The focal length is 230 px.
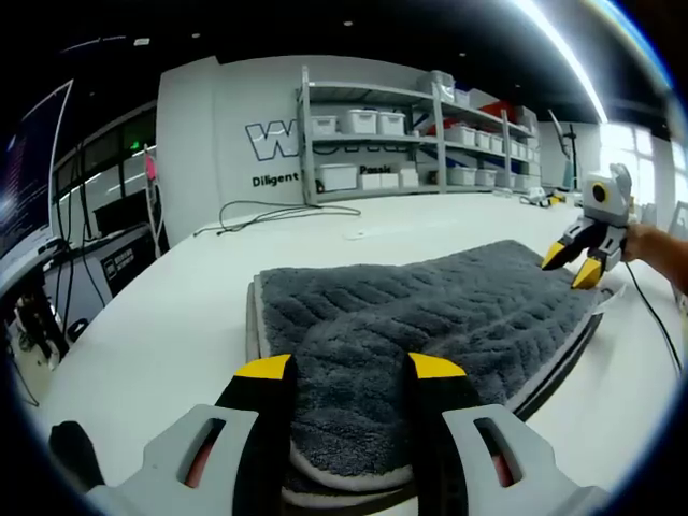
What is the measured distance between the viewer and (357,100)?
2.27m

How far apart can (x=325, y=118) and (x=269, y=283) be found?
2275 mm

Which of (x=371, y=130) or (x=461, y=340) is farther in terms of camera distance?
(x=371, y=130)

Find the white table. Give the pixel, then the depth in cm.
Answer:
(160, 312), 20.5 cm

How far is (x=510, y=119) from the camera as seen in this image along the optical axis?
326.5 cm

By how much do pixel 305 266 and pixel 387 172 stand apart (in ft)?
9.25

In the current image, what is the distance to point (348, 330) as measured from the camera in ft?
0.40

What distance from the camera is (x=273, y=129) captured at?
7.325 ft

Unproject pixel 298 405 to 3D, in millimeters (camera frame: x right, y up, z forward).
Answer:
(-20, -61, 77)

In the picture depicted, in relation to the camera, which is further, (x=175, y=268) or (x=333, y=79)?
(x=333, y=79)

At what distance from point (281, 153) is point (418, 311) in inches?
104.90

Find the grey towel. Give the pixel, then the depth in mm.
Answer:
(430, 312), 131 mm

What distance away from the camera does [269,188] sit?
7.973 ft

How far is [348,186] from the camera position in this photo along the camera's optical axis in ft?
7.79

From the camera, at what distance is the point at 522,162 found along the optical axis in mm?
3329

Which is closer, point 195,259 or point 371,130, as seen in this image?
point 195,259

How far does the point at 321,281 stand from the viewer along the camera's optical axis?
0.544 ft

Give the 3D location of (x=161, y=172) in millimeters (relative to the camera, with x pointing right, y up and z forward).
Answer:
(-2047, 929, 1742)

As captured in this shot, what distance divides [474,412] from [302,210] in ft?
2.81
